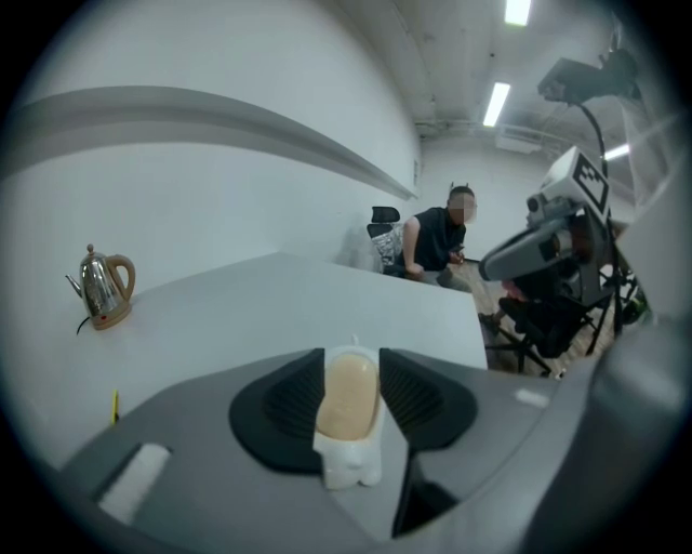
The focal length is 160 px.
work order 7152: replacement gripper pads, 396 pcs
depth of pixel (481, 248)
around 320.2 centimeters
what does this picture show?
it's a fisheye view from a gripper working at a white table in a bright room, with a person seated in the background.
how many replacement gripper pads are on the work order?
it lists 396 pcs.
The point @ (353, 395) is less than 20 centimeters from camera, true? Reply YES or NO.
YES
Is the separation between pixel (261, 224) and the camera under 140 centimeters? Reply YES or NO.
YES
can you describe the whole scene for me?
a gripper is holding a small white item with a tan oval middle above a white table, and a metal kettle with a wood-coloured handle stands off to the left. in the background a person in a dark top is leaning forward near some office chairs. there's also some robotic-looking equipment on the right, under bright ceiling lights.
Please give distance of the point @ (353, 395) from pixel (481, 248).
around 444.2 centimeters
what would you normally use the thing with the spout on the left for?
it's normally used for boiling and pouring water.
